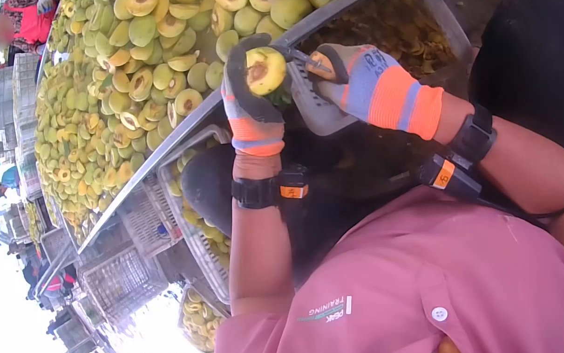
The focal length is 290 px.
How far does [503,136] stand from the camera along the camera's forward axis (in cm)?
21.3

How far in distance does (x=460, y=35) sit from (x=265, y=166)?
0.399 m

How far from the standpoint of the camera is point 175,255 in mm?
1637

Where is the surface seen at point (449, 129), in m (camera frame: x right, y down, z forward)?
(0.156, -0.044, 0.234)

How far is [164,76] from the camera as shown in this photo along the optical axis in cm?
55.3

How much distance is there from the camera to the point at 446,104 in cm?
23.6

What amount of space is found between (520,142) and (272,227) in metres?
0.304

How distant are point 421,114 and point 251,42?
0.690 ft

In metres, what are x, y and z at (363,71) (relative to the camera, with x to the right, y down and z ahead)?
(0.076, -0.102, 0.254)

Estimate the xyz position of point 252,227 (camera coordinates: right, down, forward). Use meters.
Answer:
(-0.038, 0.063, 0.355)

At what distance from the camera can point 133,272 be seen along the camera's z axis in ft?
5.969

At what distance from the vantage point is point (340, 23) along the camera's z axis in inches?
23.94

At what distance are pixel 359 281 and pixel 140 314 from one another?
3.031 metres

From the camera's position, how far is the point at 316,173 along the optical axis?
867 millimetres

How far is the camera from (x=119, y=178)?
74.9 cm

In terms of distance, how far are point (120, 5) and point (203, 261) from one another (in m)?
0.816

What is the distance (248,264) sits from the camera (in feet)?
1.166
